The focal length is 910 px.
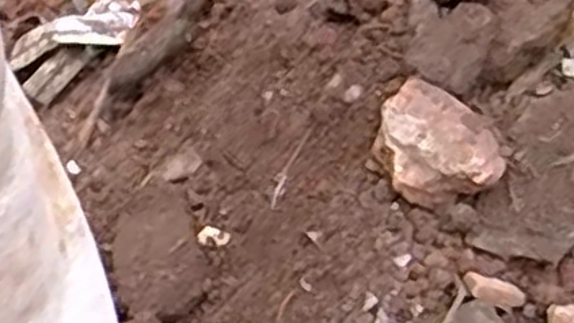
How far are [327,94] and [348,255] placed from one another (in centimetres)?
12.5

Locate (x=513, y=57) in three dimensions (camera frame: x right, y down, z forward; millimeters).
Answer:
(146, -67, 581)

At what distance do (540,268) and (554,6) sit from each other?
0.553 feet

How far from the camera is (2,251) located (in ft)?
0.762

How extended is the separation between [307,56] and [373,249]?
166mm

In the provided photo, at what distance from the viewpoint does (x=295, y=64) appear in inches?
25.62

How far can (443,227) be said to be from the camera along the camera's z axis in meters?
0.547

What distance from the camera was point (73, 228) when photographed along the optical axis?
0.875 feet

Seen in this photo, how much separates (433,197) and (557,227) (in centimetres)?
7.5

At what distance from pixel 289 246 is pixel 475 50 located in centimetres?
17.3

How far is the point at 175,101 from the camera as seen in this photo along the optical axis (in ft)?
2.388

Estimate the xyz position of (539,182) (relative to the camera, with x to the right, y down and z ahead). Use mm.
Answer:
(151, 13, 537)

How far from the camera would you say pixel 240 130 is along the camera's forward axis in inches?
26.33

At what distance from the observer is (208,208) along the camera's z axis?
0.664 metres

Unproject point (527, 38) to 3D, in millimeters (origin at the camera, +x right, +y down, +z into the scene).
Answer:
(154, -79, 578)

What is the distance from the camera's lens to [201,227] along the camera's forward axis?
65.3 centimetres

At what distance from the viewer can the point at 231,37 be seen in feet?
2.309

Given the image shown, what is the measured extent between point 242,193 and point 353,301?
14.7 cm
